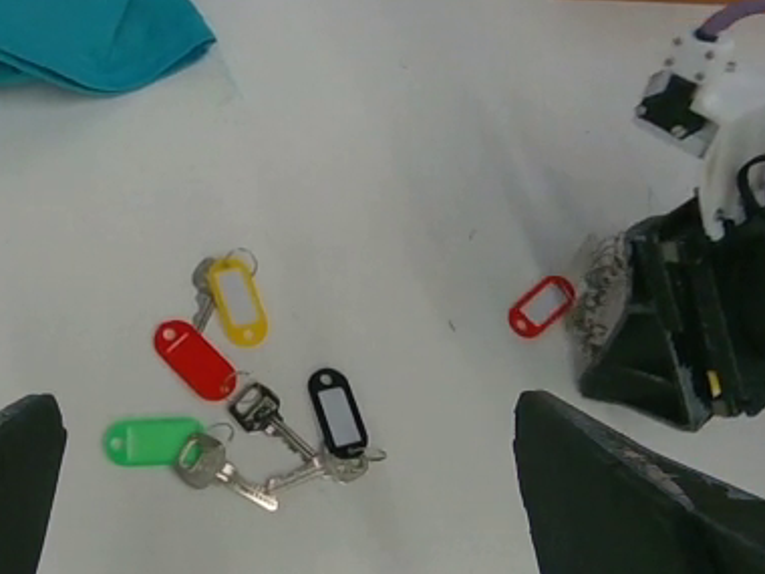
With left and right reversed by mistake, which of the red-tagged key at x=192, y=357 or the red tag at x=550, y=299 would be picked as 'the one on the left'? the red tag
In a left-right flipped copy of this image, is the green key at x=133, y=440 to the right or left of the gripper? right
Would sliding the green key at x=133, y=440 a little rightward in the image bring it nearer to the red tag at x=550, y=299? yes
